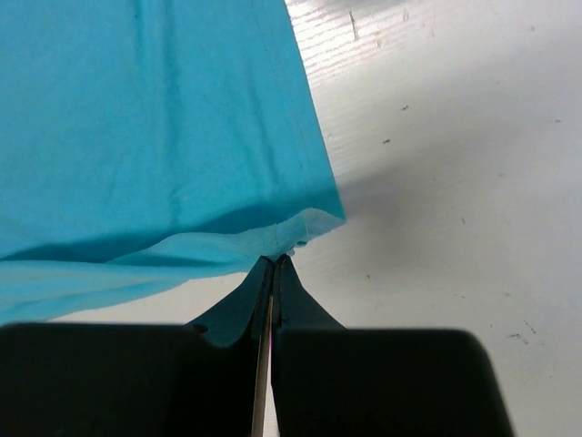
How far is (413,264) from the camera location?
0.251m

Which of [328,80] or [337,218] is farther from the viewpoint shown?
[337,218]

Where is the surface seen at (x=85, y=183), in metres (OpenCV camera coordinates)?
(-0.155, -0.031, 0.267)

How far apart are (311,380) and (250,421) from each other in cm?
5.3

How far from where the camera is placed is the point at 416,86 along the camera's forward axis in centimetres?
20.6

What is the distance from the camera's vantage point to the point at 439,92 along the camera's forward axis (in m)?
0.205

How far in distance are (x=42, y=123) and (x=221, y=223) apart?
0.483 ft

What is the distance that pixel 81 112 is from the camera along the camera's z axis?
245 millimetres

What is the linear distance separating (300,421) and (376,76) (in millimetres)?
212

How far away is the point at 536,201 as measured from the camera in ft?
0.722

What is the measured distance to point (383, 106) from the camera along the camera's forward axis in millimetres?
213

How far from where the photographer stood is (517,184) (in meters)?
0.218

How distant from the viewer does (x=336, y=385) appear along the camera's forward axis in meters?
0.031

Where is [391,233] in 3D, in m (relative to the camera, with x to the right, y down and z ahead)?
(0.069, 0.007, 0.245)

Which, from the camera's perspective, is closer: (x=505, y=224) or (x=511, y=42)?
(x=511, y=42)

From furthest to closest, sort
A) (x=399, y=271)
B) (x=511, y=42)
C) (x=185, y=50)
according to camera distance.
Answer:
(x=399, y=271) → (x=185, y=50) → (x=511, y=42)

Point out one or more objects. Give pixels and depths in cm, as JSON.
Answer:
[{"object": "t-shirt", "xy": [155, 119], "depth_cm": 23.9}]
